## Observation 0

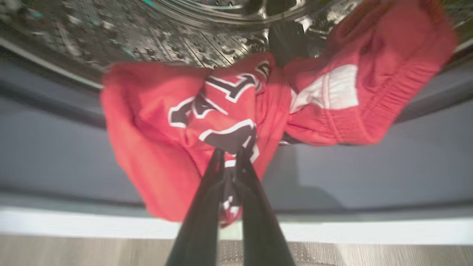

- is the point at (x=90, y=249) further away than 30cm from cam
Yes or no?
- yes
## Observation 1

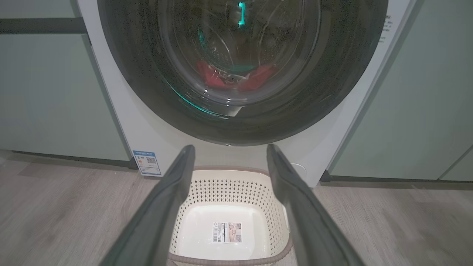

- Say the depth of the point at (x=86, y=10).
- about 33.5cm
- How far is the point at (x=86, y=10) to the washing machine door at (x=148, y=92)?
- about 18.9cm
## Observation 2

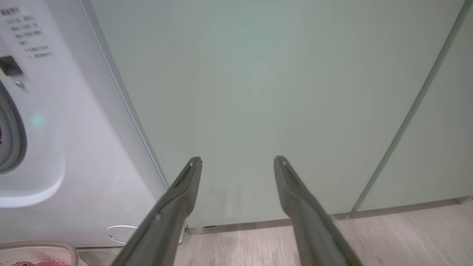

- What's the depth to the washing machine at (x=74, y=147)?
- about 26.6cm
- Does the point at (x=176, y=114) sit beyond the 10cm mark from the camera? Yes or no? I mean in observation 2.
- yes
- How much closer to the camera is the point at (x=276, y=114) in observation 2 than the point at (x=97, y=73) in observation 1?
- 15.9cm
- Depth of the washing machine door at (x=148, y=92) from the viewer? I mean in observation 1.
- about 40.1cm
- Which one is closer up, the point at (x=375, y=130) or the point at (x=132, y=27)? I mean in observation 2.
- the point at (x=132, y=27)
